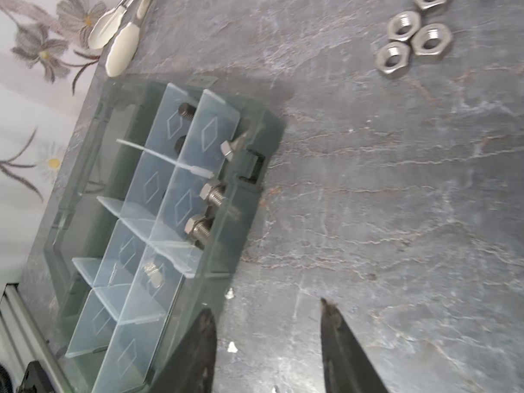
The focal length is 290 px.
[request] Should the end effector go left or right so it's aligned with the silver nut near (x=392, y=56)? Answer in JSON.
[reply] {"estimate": "right"}
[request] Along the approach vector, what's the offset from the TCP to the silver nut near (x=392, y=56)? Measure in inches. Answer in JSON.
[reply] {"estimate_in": 7.2}
